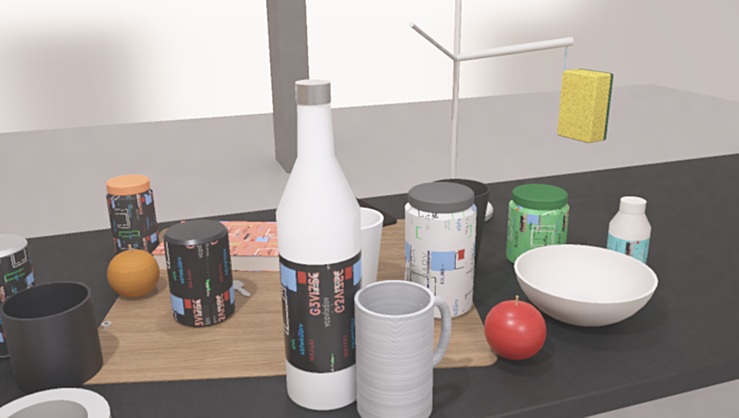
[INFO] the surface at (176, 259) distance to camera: 29.0 inches.
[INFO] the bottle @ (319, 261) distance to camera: 22.3 inches.
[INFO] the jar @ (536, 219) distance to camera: 34.4 inches.
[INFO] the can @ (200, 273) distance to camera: 29.1 inches.
